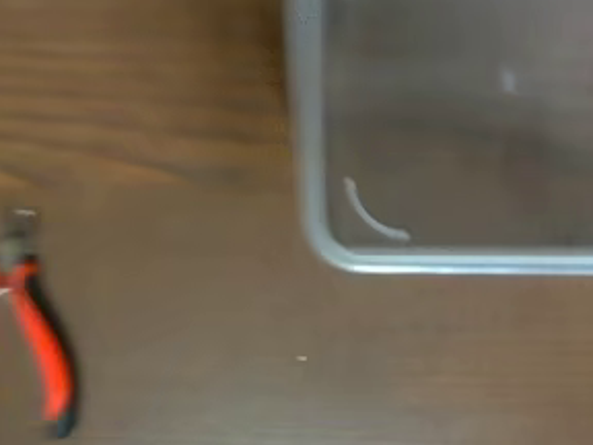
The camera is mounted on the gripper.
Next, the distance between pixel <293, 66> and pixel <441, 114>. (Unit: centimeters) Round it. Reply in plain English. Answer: The distance from pixel <293, 66> to pixel <441, 114> is 7 cm.
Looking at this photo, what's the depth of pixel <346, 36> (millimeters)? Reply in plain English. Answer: The distance from the camera to pixel <346, 36> is 328 mm.
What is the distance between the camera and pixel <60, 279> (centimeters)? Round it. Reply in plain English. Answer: From the lens, pixel <60, 279> is about 31 cm away.
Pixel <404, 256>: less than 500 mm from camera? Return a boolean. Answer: true
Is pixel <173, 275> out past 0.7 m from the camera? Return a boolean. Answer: false
